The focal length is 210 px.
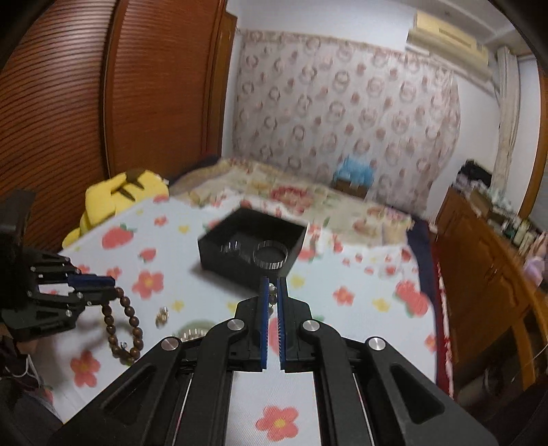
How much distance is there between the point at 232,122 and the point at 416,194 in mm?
2109

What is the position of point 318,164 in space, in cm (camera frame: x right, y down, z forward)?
(46.0, -67.8, 204.5)

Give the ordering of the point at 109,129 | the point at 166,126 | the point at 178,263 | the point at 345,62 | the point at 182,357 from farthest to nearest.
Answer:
the point at 345,62, the point at 166,126, the point at 109,129, the point at 178,263, the point at 182,357

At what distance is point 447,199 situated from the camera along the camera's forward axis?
1.548 m

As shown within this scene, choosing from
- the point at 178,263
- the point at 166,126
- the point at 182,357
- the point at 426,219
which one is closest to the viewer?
the point at 182,357

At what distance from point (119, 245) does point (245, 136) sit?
2155mm

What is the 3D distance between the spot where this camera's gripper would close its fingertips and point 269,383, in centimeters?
14.4

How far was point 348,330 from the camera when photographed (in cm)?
25.5

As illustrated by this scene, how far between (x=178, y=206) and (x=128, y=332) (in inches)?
12.87

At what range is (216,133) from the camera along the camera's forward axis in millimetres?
2108

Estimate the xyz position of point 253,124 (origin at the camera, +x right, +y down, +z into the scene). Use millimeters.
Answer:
(-215, -1160, 2077)

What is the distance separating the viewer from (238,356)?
0.214 ft

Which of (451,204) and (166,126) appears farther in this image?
(451,204)

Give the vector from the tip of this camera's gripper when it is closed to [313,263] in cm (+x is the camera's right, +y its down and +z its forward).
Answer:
(6.8, 2.0, 23.0)

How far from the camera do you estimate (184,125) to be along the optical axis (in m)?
1.071

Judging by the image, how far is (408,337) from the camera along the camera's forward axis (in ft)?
0.790

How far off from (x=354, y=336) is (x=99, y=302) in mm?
313

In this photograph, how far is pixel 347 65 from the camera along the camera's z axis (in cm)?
141.7

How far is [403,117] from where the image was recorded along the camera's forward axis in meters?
1.455

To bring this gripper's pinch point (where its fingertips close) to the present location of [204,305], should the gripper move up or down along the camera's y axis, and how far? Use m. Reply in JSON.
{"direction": "down", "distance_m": 0.064}

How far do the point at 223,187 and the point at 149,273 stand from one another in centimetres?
90.6

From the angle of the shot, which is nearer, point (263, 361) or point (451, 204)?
point (263, 361)

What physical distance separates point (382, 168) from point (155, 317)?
210.1 cm

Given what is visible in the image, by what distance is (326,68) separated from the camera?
150.4 centimetres

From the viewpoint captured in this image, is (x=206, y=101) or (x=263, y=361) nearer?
(x=263, y=361)

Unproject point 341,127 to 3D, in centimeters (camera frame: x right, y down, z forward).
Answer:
(65.1, -99.3, 177.0)

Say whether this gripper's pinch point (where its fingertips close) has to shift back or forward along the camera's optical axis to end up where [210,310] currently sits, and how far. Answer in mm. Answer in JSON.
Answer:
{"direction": "forward", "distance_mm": 131}
